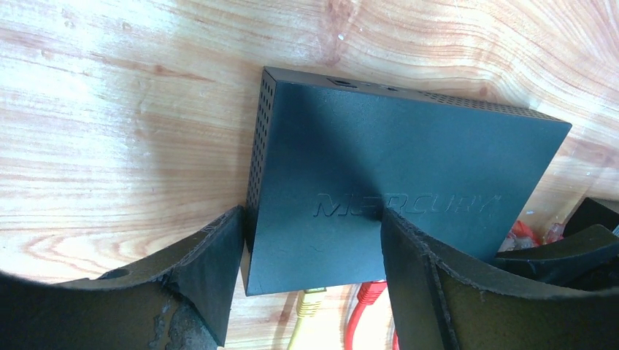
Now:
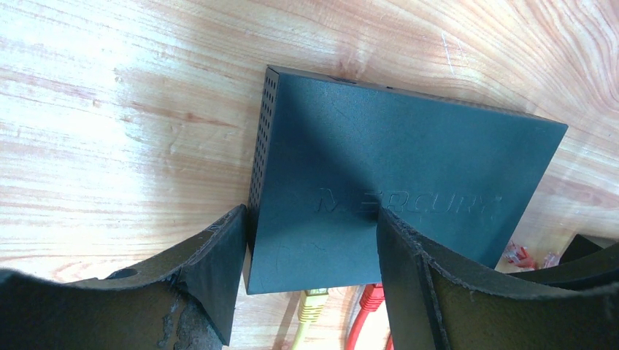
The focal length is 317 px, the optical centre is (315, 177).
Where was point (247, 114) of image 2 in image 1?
[224, 66]
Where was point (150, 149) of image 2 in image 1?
[117, 108]
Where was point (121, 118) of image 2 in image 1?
[79, 72]
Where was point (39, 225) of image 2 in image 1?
out of view
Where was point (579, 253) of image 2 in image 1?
[586, 217]
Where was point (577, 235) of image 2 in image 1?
[586, 199]
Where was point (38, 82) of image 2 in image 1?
out of view
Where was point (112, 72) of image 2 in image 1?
[59, 15]
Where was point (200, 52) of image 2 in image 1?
out of view
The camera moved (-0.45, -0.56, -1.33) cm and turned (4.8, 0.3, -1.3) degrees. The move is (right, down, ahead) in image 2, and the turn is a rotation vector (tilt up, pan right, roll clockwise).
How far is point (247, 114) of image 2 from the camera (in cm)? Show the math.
In image 1: (224, 66)
Lens distortion: small
Without the rotation = (224, 66) rotated by (-4.8, -0.3, 1.3) degrees = (227, 93)
Disparity in y = 93 - 114 = -21 px
Pixels from centre = 93 - 177 = -84 px
Depth = (focal length * move down - pixels from centre * move ahead) / disparity = (317 * (-0.56) - (-84) * (-1.33)) / (-21) = (-177.52 - 111.72) / (-21) = -289.24 / (-21) = 13.8 cm
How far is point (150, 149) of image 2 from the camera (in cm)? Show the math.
In image 1: (117, 108)
Lens distortion: small
Without the rotation = (117, 108) rotated by (-4.8, -0.3, 1.3) degrees = (119, 131)
Disparity in x = 119 - 150 = -31 px
Pixels from centre = 119 - 315 = -196 px
Depth = (focal length * move right - pixels from centre * move ahead) / disparity = (317 * (-0.45) - (-196) * (-1.33)) / (-31) = (-142.65 - 260.68) / (-31) = -403.33 / (-31) = 13.0 cm
